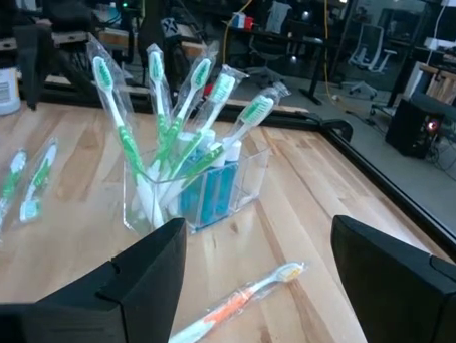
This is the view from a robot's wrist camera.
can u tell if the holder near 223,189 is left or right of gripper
left
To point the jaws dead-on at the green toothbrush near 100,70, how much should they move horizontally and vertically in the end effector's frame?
11.7 cm to the left, 4.5 cm up
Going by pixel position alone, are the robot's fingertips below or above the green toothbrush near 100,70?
below
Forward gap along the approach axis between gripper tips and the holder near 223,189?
24.6 cm
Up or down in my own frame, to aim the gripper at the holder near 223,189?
down
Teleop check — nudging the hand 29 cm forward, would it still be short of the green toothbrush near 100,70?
no
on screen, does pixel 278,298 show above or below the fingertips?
below
